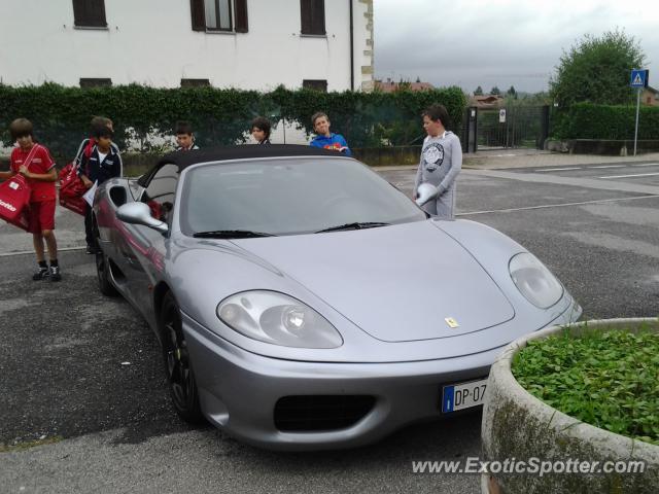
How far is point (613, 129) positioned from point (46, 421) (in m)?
25.1

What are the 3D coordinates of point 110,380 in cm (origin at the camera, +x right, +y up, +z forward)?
(-132, -80, 378)

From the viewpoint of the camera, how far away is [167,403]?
11.3 ft

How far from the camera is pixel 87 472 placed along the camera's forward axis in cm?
275

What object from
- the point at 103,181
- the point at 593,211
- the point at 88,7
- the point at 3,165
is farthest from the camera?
the point at 88,7

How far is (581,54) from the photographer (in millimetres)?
28203

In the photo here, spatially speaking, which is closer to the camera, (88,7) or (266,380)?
(266,380)

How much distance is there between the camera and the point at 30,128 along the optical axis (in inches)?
233

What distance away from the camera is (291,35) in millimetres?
22375

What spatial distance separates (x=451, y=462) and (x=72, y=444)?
1785mm

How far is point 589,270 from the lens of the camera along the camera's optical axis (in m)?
6.21

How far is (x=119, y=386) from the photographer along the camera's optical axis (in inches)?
145

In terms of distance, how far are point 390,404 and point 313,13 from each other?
22.0 meters

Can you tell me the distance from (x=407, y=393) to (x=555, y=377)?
67 centimetres

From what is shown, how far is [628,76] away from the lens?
89.9ft

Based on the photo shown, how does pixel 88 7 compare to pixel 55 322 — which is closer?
pixel 55 322

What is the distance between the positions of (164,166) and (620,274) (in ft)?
14.3

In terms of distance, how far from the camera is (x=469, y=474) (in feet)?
8.77

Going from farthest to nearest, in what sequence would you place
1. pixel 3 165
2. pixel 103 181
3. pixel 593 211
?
pixel 3 165 → pixel 593 211 → pixel 103 181

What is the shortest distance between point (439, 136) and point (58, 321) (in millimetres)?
3676

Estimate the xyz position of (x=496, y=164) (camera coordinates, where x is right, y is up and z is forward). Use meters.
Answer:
(5.45, 2.70, 20.45)

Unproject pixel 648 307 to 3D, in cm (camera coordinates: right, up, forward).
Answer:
(255, -48, 501)
